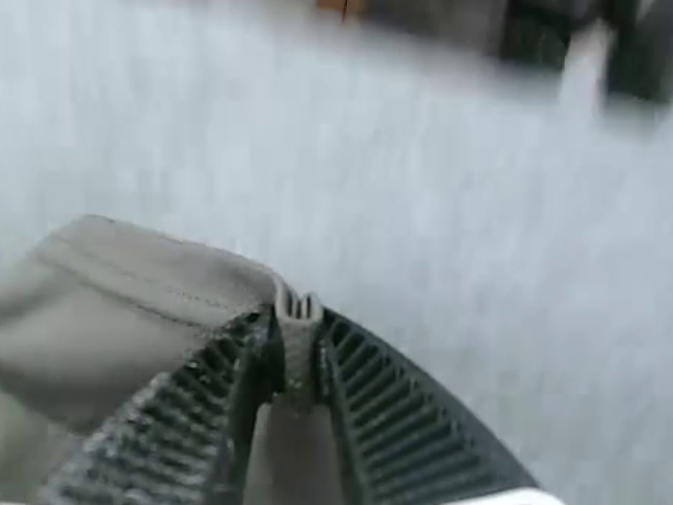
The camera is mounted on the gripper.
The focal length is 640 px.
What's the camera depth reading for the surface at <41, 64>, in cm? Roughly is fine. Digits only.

40

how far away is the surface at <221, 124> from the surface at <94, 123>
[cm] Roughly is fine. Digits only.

8

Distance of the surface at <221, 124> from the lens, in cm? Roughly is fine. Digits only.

39

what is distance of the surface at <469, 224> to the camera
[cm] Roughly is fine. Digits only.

37

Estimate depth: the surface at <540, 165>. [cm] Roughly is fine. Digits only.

39

